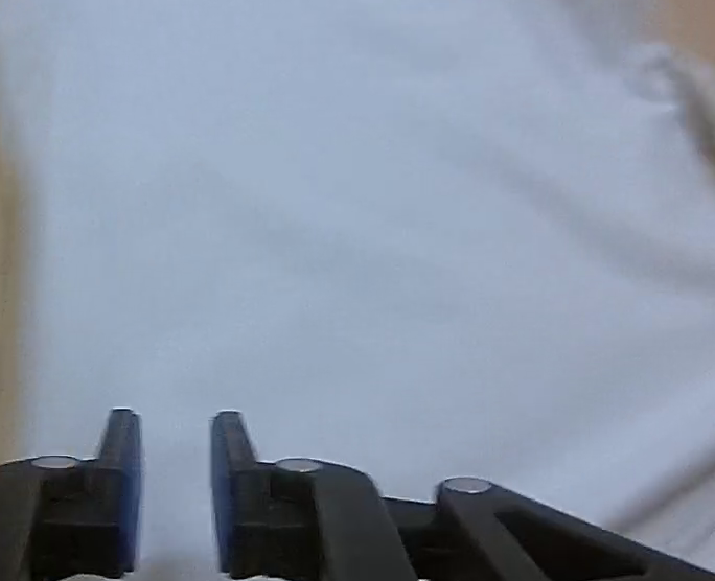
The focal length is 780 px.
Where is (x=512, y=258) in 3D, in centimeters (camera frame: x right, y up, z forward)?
(5.9, 1.1, 29.2)

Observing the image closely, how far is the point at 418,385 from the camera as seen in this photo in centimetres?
23.9

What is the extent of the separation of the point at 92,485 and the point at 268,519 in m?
0.024

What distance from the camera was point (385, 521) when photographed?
3.64 inches

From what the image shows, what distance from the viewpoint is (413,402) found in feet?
0.769

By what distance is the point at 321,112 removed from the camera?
12.07 inches

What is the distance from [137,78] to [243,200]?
0.068m

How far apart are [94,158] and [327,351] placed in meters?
0.099

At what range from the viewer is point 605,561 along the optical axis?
85mm

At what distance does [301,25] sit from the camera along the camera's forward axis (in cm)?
33.4

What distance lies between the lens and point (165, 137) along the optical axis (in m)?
0.263

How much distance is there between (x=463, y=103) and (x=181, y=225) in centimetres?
16.5

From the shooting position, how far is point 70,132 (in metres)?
0.246

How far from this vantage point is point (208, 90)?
286 mm

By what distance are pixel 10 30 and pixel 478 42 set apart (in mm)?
232

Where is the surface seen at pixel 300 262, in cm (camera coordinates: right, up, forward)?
(-1.8, 0.9, 24.7)

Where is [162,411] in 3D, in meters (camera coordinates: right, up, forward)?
(-0.050, -0.032, 0.197)

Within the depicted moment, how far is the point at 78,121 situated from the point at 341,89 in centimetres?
11.5
